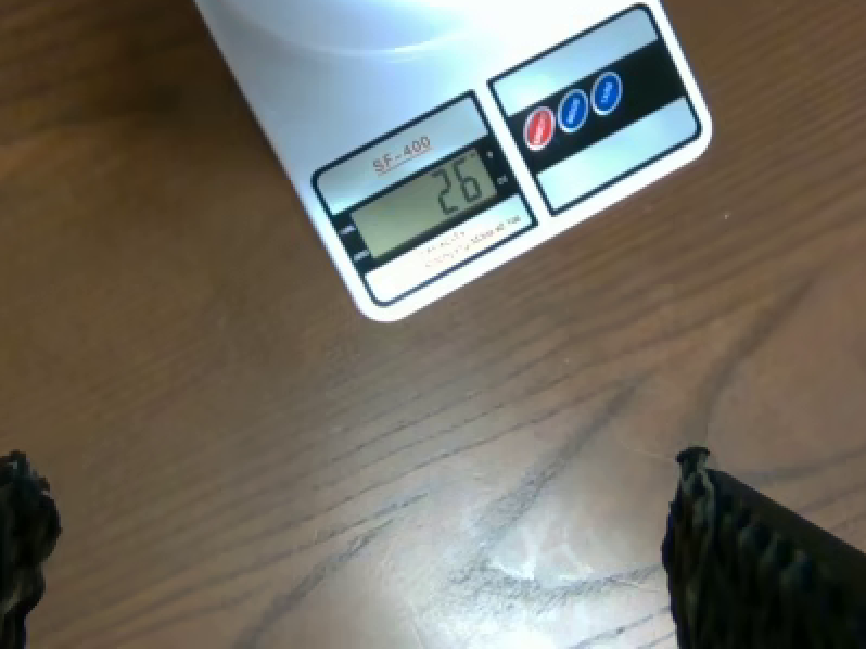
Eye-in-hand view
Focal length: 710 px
The gripper is lined up with the white scale at pixel (463, 77) once it moves 3.5 cm right and 1.9 cm up.
